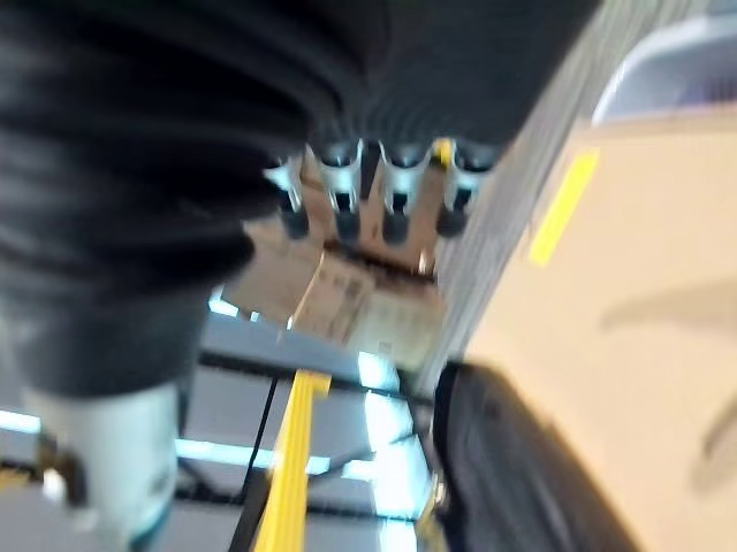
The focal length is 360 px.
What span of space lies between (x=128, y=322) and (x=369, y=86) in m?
0.068

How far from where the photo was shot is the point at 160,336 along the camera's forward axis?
0.089 metres

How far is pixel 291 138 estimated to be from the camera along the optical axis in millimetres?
64

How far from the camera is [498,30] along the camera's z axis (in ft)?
0.199

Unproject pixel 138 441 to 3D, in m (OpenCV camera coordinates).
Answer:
(-0.065, 0.045, 0.111)

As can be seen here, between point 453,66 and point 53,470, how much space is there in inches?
5.99

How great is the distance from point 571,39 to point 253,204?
6.5cm

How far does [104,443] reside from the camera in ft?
0.345

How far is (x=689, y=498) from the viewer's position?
21.1cm

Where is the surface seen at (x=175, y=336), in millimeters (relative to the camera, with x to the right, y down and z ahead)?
(-45, 11, 93)

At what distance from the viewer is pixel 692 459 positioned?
21.7 centimetres

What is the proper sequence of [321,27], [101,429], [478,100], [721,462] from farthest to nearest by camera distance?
[721,462] → [101,429] → [478,100] → [321,27]

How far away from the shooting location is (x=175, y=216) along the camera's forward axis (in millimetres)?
58

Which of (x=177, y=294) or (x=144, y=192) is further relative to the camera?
(x=177, y=294)

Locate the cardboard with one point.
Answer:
[622, 346]

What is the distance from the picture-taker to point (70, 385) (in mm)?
88

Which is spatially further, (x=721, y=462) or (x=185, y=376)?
(x=721, y=462)

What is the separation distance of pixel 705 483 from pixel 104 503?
301 mm
